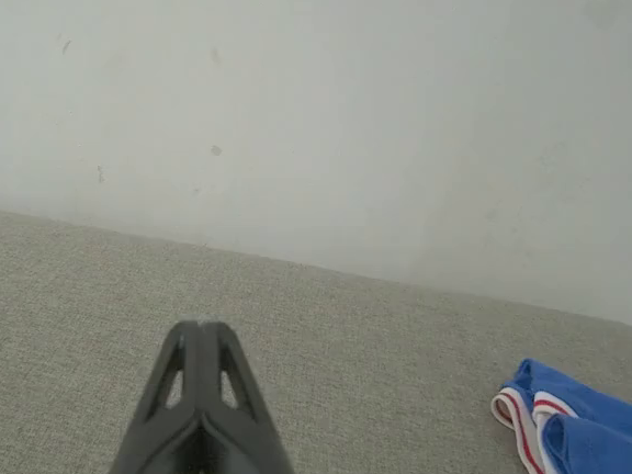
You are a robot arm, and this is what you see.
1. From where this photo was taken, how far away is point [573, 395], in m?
~0.338 m
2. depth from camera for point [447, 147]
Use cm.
~52.7 cm
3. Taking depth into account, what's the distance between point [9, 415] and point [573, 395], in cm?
~31.2 cm
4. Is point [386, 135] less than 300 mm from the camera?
no
